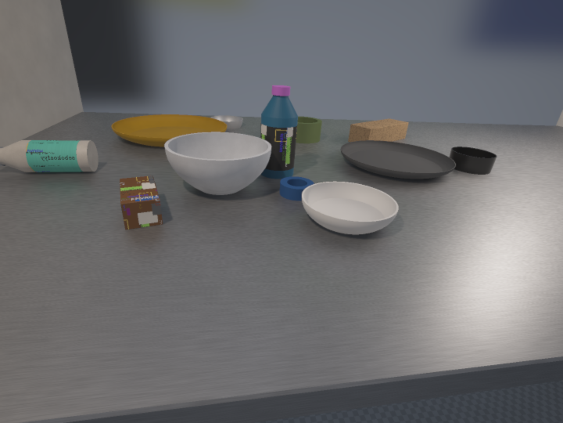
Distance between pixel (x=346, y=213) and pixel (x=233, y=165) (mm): 166
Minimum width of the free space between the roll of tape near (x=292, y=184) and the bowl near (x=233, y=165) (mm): 31
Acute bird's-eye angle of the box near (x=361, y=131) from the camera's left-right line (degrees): 41
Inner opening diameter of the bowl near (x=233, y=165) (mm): 148
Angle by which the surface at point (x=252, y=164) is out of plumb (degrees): 10
